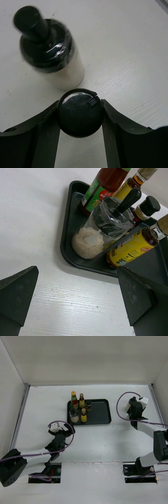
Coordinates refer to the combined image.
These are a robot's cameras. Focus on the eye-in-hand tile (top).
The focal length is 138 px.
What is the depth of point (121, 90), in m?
0.235
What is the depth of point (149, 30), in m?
0.258
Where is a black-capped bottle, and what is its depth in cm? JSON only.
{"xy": [80, 117], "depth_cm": 11.3}
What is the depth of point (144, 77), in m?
0.237
